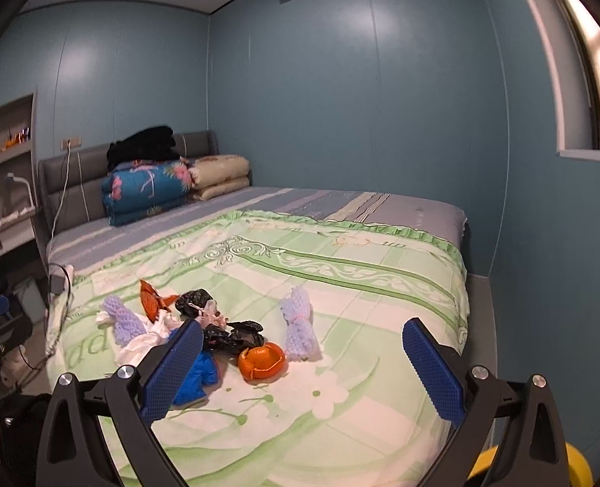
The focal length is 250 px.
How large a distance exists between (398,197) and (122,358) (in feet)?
5.129

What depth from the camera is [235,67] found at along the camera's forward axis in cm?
191.7

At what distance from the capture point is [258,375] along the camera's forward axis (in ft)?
0.915

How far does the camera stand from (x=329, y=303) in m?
0.438

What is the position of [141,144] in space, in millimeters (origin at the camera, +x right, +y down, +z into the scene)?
(-1100, -696, 1359)

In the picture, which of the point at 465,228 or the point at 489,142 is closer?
the point at 489,142

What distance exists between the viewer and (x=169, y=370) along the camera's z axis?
0.076 metres

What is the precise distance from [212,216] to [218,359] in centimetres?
109.2

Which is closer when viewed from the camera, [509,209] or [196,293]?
[196,293]

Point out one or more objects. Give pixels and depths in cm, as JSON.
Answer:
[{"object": "orange peel", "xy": [261, 359], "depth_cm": 29.2}]

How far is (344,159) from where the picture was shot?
1.694m

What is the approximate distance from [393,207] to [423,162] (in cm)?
47.7

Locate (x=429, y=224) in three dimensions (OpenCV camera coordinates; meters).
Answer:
(0.547, -0.085, 0.944)

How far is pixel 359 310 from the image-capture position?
1.317 ft

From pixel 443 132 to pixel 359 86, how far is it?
65.5 centimetres

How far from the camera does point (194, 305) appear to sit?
1.300 feet

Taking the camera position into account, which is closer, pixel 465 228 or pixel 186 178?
pixel 465 228

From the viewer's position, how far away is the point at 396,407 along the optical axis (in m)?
0.221
